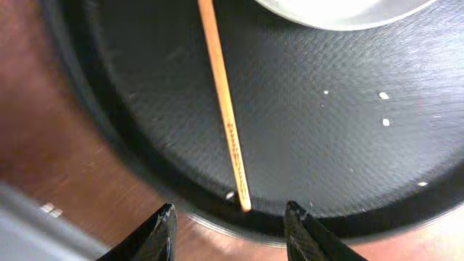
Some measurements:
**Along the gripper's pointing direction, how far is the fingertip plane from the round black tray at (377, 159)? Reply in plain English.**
Looks like 90 mm.

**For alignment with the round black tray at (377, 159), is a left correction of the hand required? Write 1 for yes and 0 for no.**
0

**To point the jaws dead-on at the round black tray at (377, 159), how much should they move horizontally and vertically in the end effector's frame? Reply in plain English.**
Go 119 mm right and 33 mm down.

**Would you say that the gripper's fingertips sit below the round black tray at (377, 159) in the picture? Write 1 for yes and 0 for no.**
1.

